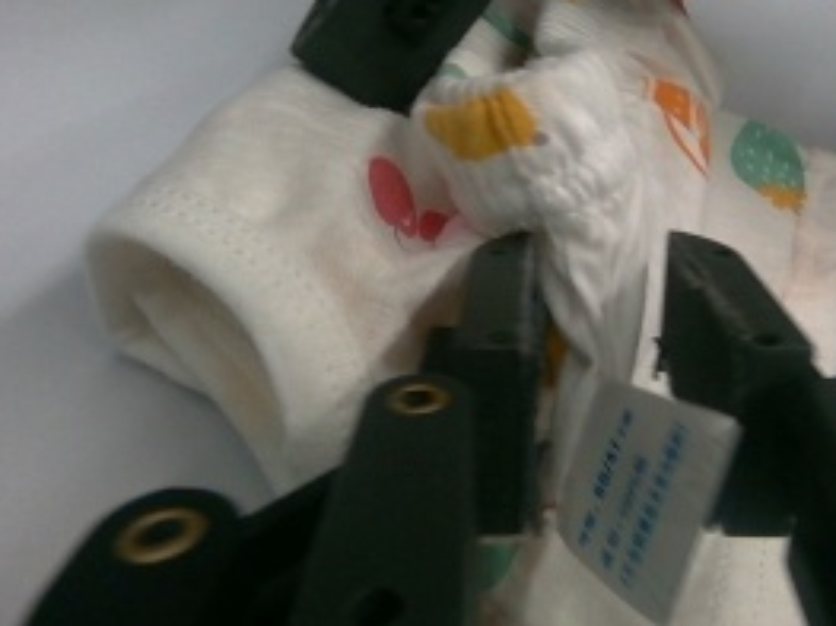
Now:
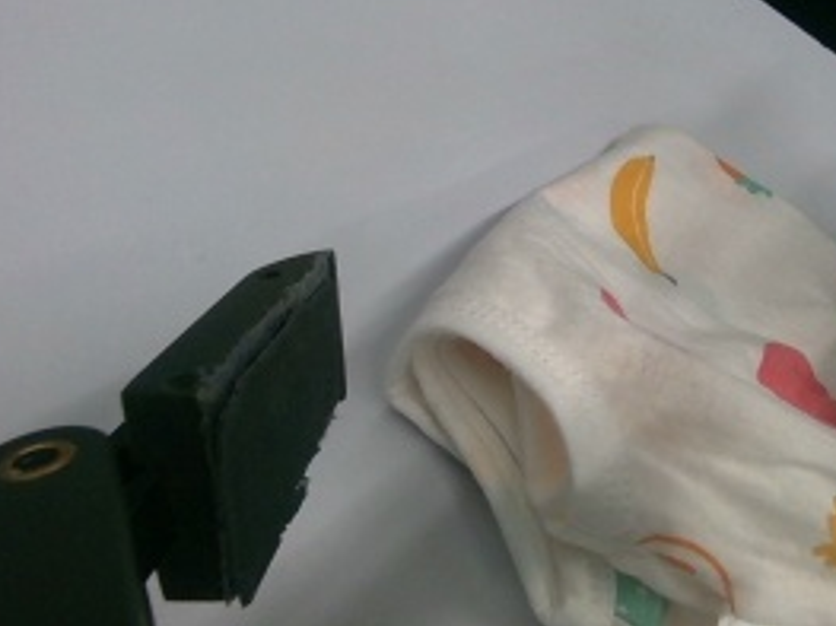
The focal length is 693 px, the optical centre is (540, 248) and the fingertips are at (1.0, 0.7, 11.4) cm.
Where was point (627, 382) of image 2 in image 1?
[380, 279]
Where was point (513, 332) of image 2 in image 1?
[209, 225]
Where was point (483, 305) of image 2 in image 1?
[173, 194]
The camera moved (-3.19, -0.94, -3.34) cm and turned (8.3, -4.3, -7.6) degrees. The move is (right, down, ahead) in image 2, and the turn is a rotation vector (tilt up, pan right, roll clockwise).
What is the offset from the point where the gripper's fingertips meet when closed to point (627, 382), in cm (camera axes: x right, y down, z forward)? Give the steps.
Match in image 1: (380, 279)
Lens distortion: small
Without the rotation = (380, 279) rotated by (-8.3, 4.3, 7.6) degrees = (423, 361)
Parallax in x = 423 - 627 = -204 px
Pixels from centre = 423 - 540 = -117 px
Depth = (focal length * move right - pixels from centre * move ahead) / parallax = (693 * (-3.19) - (-117) * (-3.34)) / (-204) = (-2210.67 - 390.78) / (-204) = -2601.45 / (-204) = 12.8 cm
Right of the camera = (x - centre x) * depth / focal length = (627 - 540) * 12.8 / 693 = 1.6 cm
Down from the camera = (y - centre y) * depth / focal length = (382 - 248) * 12.8 / 693 = 2.5 cm
From the fingertips = (right, down, depth) - fingertips = (1.6, 2.5, 12.8) - (1.0, 0.7, 11.4) = (0.6, 1.8, 1.4) cm
Between the fingers? no
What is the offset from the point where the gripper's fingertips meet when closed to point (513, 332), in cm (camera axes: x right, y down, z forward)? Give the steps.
Match in image 1: (209, 225)
Lens distortion: small
Without the rotation = (209, 225) rotated by (-8.3, 4.3, 7.6) degrees = (269, 286)
Parallax in x = 269 - 513 = -244 px
Pixels from centre = 269 - 540 = -271 px
Depth = (focal length * move right - pixels from centre * move ahead) / parallax = (693 * (-3.19) - (-271) * (-3.34)) / (-244) = (-2210.67 - 905.14) / (-244) = -3115.81 / (-244) = 12.8 cm
Right of the camera = (x - centre x) * depth / focal length = (513 - 540) * 12.8 / 693 = -0.5 cm
Down from the camera = (y - centre y) * depth / focal length = (332 - 248) * 12.8 / 693 = 1.6 cm
From the fingertips = (right, down, depth) - fingertips = (-0.5, 1.6, 12.8) - (1.0, 0.7, 11.4) = (-1.5, 0.9, 1.4) cm
Between the fingers? maybe
